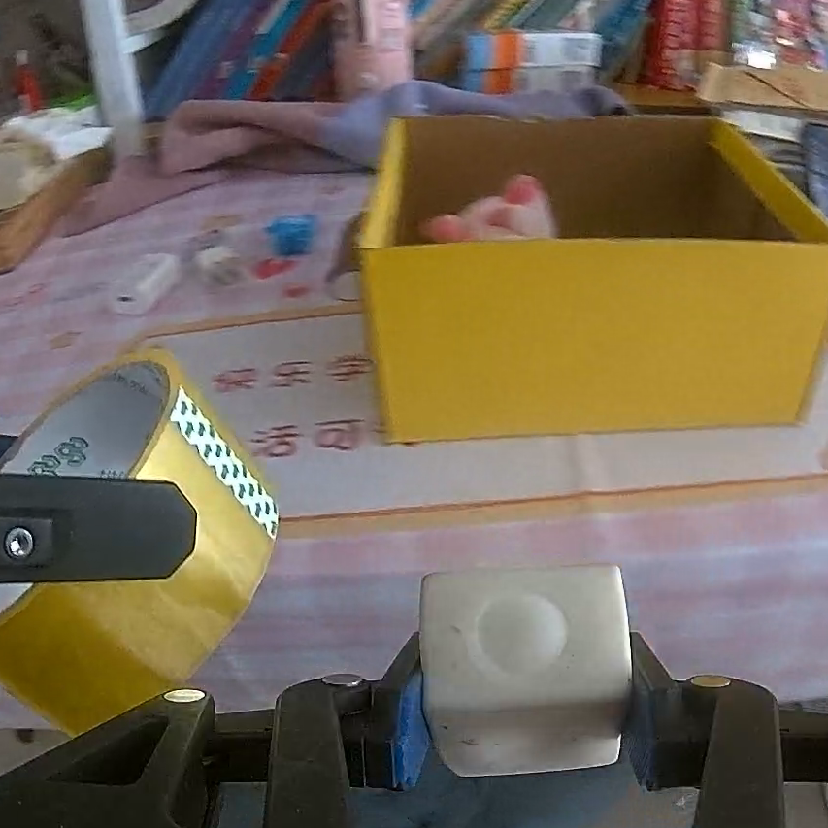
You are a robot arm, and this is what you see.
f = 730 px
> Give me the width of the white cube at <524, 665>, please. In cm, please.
That'd be about 3.5 cm.
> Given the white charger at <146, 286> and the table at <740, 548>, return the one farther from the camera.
The white charger is more distant.
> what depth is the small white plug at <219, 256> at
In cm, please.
Maybe 51.2 cm.
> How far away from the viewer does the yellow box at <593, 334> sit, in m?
0.353 m or so.
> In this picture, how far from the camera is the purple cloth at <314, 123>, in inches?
About 25.3 in from the camera.
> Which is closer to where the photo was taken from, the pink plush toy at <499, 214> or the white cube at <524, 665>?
The white cube is the nearer one.
